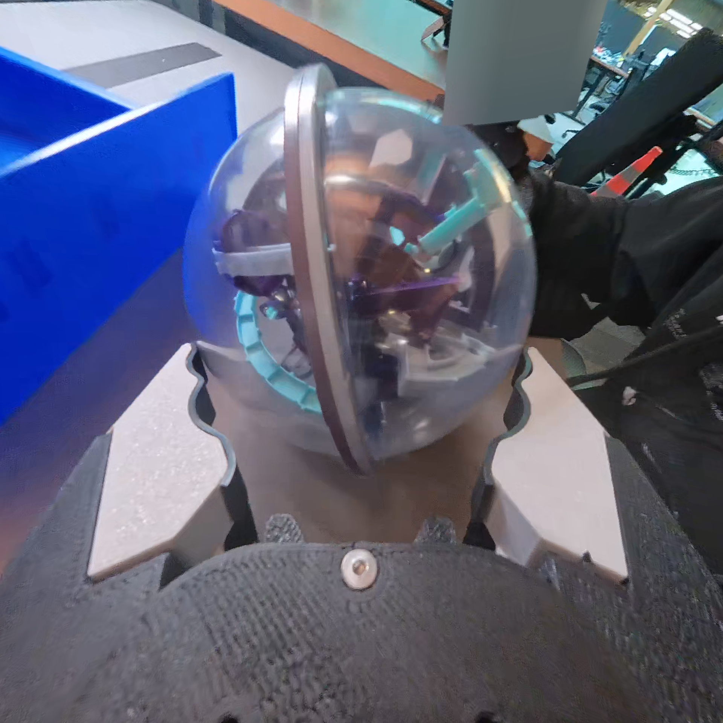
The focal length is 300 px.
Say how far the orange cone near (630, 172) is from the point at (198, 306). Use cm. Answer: Approximately 243.3 cm
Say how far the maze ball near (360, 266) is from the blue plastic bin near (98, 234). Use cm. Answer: Approximately 15.4 cm
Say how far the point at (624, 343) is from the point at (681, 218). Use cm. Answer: Approximately 174.2 cm
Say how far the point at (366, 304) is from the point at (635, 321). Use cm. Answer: Approximately 42.2 cm
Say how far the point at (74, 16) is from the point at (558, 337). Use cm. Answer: Approximately 75.2 cm
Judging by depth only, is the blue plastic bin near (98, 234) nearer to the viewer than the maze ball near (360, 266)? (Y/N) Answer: N
